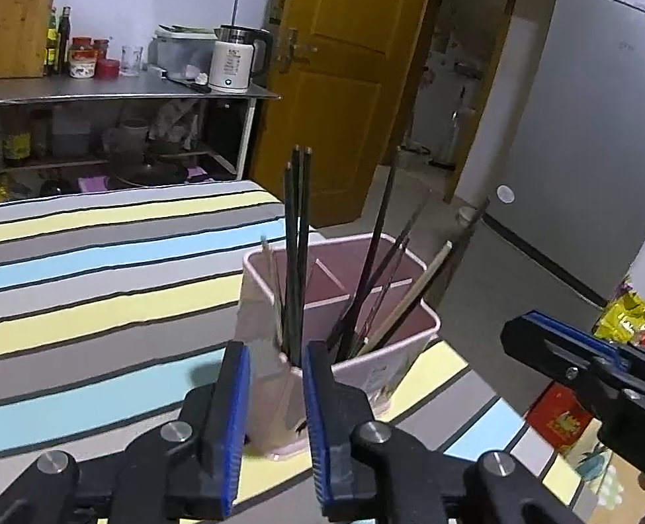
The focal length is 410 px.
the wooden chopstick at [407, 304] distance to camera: 0.274 meters
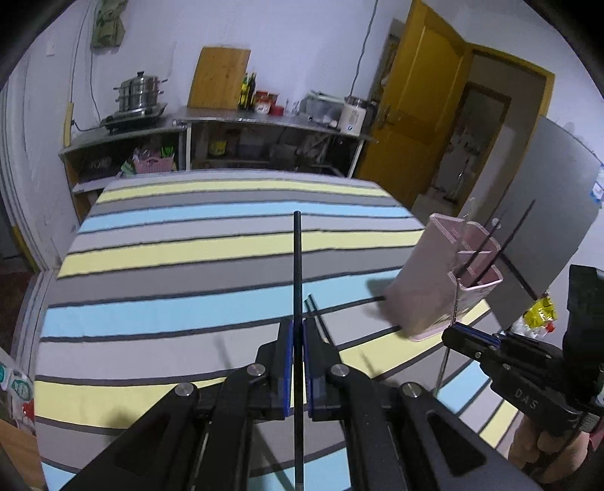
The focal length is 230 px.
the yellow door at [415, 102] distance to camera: 1.220 meters
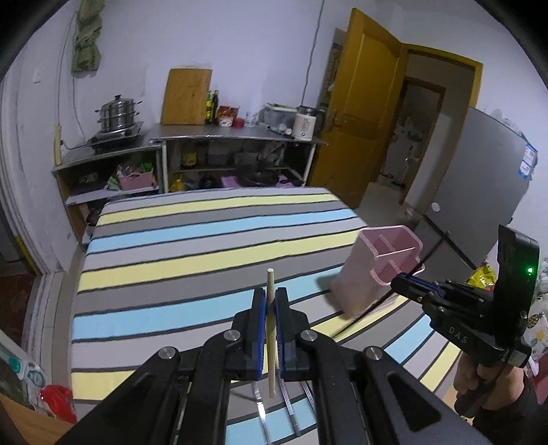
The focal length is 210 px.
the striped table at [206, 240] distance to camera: 0.447 meters
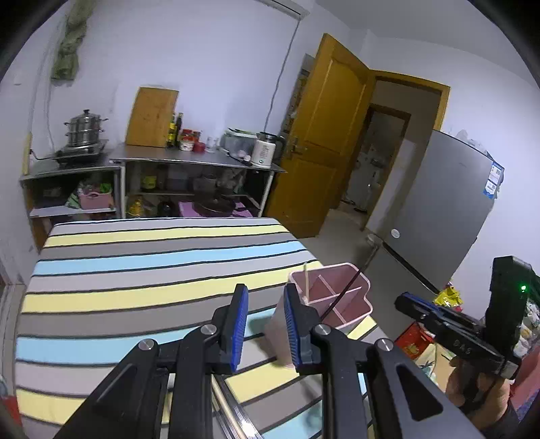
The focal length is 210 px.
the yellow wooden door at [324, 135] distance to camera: 1.596 meters
